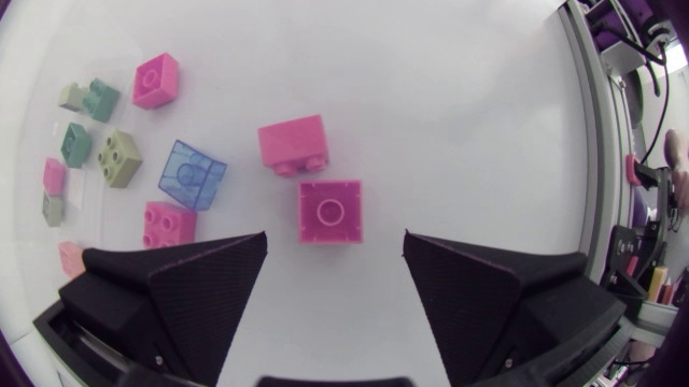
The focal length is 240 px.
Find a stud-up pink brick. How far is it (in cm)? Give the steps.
Location: (331, 211)
Endpoints: (298, 211), (361, 211)
Apparent span = 361 - 298 = 63 px
Actual span ≈ 3.1 cm
Depth = focal length × actual span / apparent span = 240 × 3.1 / 63 = 11.8 cm
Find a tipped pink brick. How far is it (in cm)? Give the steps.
Location: (294, 143)
Endpoints: (260, 153), (325, 141)
Apparent span = √((325 - 260)² + (153 - 141)²) = 66 px
Actual span ≈ 3.1 cm
Depth = focal length × actual span / apparent span = 240 × 3.1 / 66 = 11.3 cm
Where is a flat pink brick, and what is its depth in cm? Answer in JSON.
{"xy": [168, 224], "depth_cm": 12.1}
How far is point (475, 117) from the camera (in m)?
0.144
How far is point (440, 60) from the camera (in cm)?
14.7
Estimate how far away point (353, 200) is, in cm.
12.2
